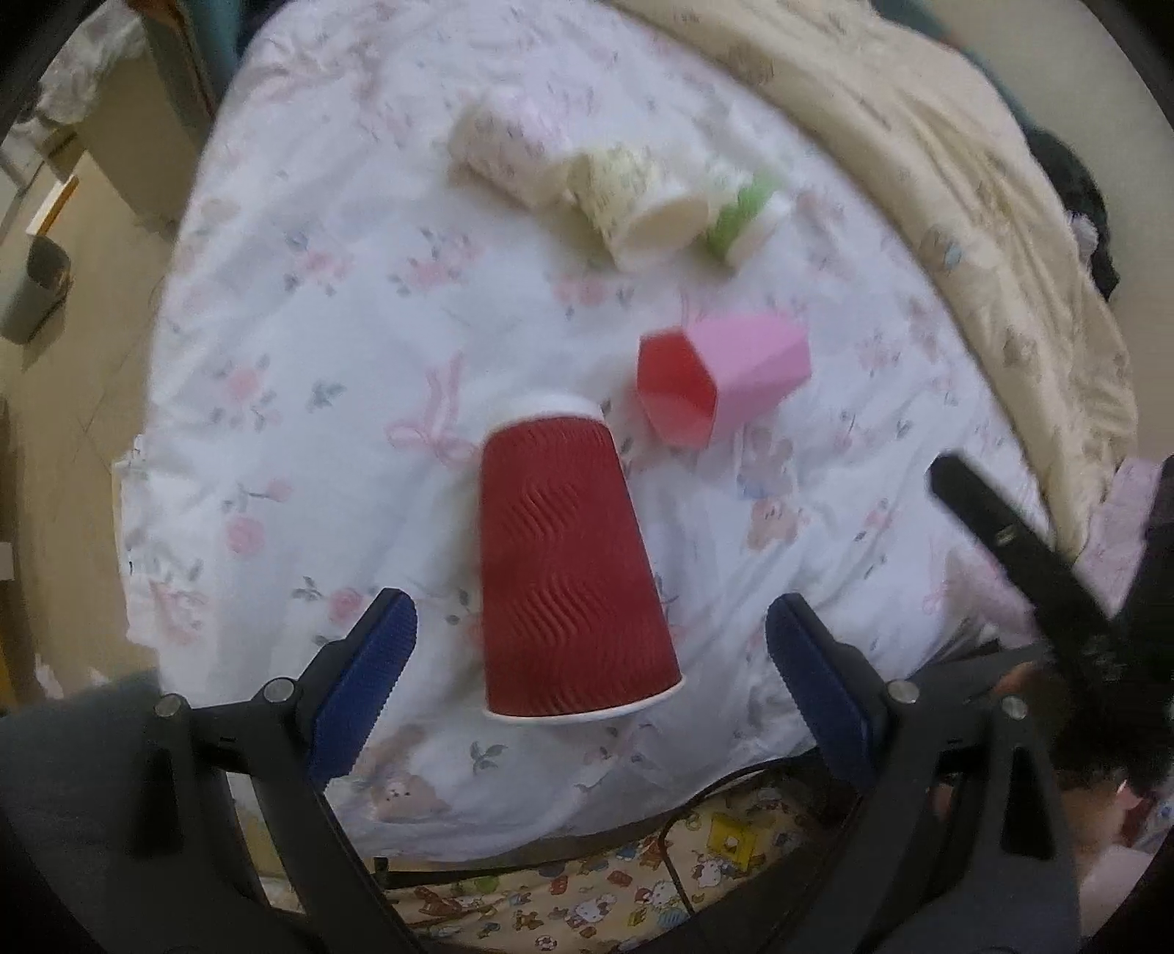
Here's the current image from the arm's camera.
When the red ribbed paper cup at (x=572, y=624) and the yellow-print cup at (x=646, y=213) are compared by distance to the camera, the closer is the red ribbed paper cup.
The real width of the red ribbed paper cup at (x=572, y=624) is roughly 67 millimetres.
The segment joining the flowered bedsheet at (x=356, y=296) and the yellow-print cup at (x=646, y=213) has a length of 169 millimetres.
